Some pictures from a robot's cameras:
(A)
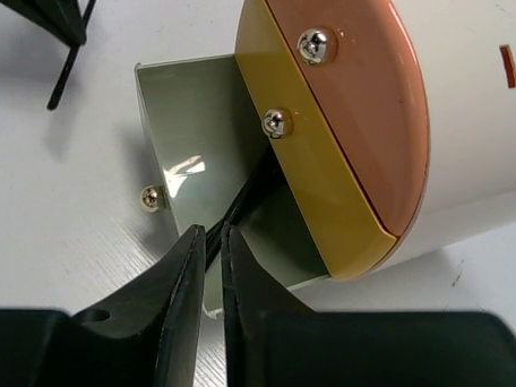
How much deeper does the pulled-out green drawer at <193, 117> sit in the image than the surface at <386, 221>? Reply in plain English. The distance from the camera to the pulled-out green drawer at <193, 117> exceeds that to the surface at <386, 221> by 157 millimeters.
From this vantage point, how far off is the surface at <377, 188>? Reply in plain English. The surface at <377, 188> has a depth from the camera of 248 millimeters.
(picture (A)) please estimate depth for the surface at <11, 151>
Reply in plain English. Along the camera's viewing axis, the surface at <11, 151> is 408 millimeters out.
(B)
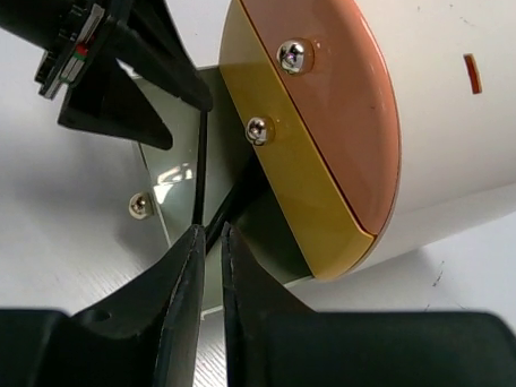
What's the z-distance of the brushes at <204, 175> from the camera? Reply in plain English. The brushes at <204, 175> are at a depth of 411 millimeters.
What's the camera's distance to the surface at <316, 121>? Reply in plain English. The picture puts the surface at <316, 121> at a depth of 278 millimeters.
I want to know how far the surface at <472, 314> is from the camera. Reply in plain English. The surface at <472, 314> appears at a camera distance of 35 millimeters.
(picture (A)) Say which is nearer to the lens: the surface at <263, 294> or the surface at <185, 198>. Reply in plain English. When the surface at <263, 294> and the surface at <185, 198> are compared by distance to the camera, the closer is the surface at <263, 294>.
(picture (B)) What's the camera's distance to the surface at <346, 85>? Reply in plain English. In camera coordinates, the surface at <346, 85> has a depth of 246 millimeters.
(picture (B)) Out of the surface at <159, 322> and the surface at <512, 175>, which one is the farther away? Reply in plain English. Given the surface at <159, 322> and the surface at <512, 175>, the farther one from the lens is the surface at <512, 175>.
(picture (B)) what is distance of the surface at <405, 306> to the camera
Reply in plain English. Relative to the camera, the surface at <405, 306> sits at a depth of 435 millimeters.
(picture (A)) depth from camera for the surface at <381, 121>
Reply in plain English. In camera coordinates, the surface at <381, 121> has a depth of 232 millimeters.
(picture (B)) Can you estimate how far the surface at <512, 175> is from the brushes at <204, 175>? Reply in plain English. The Euclidean distance from the brushes at <204, 175> to the surface at <512, 175> measures 244 millimeters.
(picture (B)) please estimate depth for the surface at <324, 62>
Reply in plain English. The camera is separated from the surface at <324, 62> by 259 millimeters.
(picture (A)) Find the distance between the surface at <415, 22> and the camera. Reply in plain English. The surface at <415, 22> has a depth from the camera of 217 millimeters.
